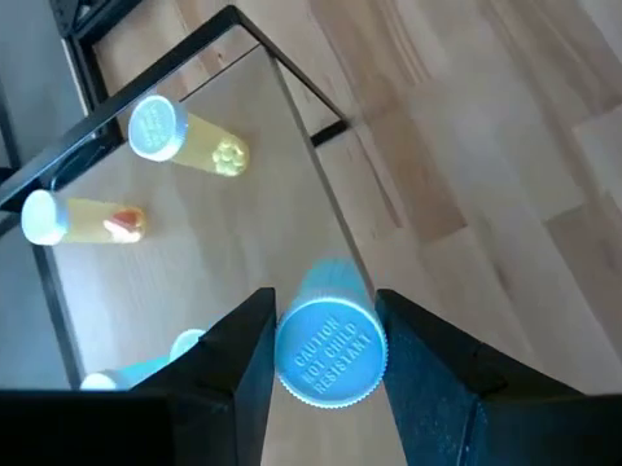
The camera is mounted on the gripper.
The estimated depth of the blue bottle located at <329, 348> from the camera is 8.6 centimetres.
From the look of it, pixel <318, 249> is 20.5 centimetres from the camera.
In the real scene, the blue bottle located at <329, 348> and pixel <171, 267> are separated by 17.6 centimetres, point to point.
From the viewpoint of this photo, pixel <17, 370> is 184.5 centimetres away.
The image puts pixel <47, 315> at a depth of 178.2 centimetres.
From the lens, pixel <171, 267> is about 24.1 centimetres away.
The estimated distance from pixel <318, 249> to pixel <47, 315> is 199.1 centimetres.
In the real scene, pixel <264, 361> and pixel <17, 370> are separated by 229.6 centimetres, point to point.
